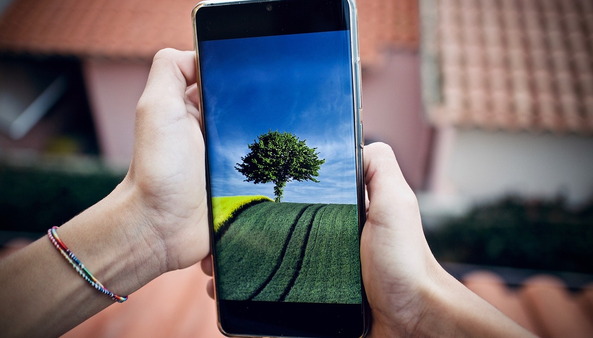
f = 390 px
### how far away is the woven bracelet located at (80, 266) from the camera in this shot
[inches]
Approximately 8.1 inches

